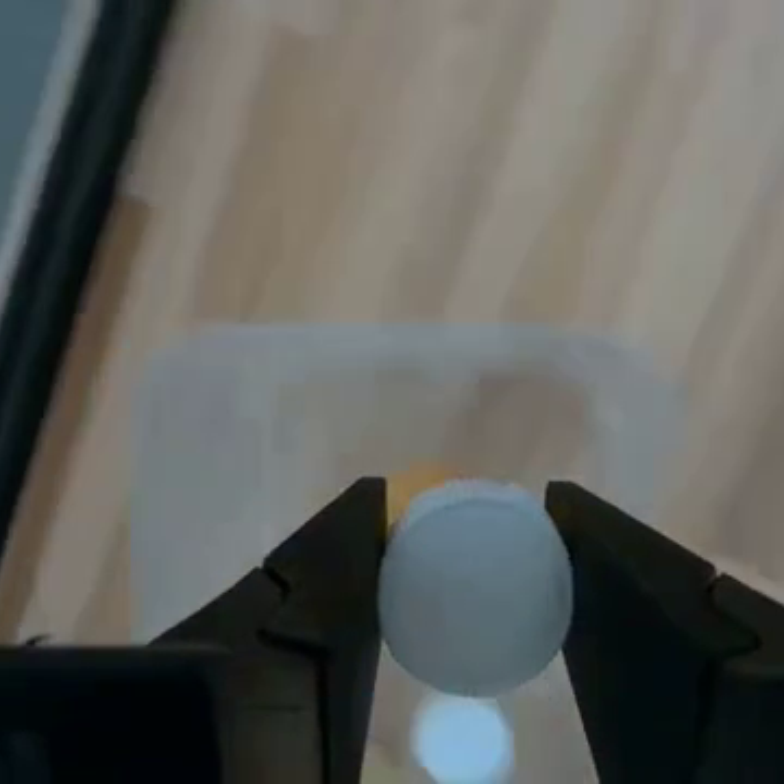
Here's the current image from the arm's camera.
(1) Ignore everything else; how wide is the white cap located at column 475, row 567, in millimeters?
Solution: 24 mm
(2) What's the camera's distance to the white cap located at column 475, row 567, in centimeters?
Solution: 8.3 cm
